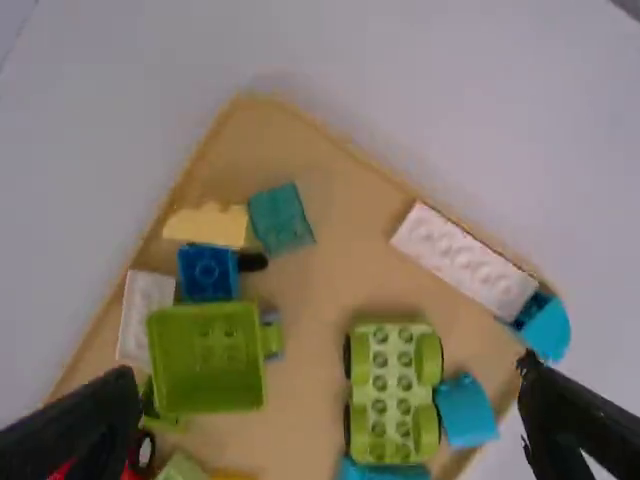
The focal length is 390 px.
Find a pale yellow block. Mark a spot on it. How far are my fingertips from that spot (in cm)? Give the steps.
Where the fingertips would meet: pixel (330, 385), depth: about 9.5 cm
Pale yellow block: pixel (216, 224), depth: about 23.0 cm
Ahead = object depth - fingertip depth = 23.0 - 9.5 = 13.5 cm
Right of the fingertips: about -6.6 cm
Down from the fingertips: about -4.6 cm
Straight-line distance = sqrt(ahead^2 + right^2 + down^2) = sqrt(13.5^2 + (-6.6)^2 + (-4.6)^2) = 15.7 cm
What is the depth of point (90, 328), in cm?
26.2
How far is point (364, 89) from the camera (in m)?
0.253
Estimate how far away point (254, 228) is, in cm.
24.8
